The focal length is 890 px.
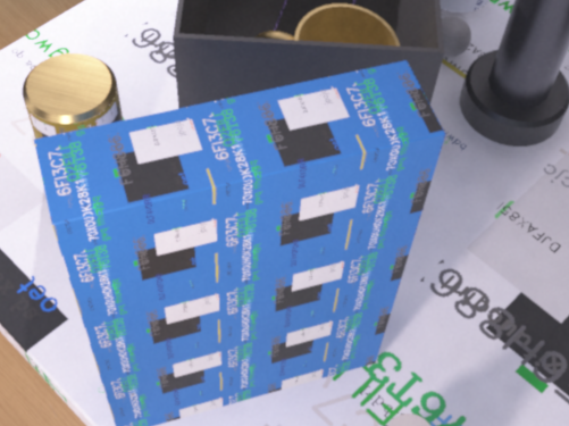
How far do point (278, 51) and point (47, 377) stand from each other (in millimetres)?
308

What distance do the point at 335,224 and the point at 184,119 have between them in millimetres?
107

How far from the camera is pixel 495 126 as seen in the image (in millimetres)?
815

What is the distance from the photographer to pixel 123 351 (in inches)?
21.77

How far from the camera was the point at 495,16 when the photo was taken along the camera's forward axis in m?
0.930

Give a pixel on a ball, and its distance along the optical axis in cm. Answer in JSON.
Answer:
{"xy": [455, 35], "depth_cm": 86.2}

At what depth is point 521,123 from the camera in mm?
806

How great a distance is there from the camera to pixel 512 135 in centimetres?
81.7

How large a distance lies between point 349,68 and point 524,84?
0.198 meters

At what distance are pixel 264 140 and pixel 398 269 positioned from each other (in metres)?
0.165

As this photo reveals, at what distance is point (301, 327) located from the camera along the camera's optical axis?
1.989 feet

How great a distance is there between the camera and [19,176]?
790 millimetres

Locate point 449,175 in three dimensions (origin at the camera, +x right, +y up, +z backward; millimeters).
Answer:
(149, 34, -811)

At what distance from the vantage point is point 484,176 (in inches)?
31.98

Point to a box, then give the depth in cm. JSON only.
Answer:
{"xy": [241, 237], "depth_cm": 48.8}

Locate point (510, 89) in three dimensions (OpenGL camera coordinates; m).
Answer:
(0.202, 0.111, -0.802)
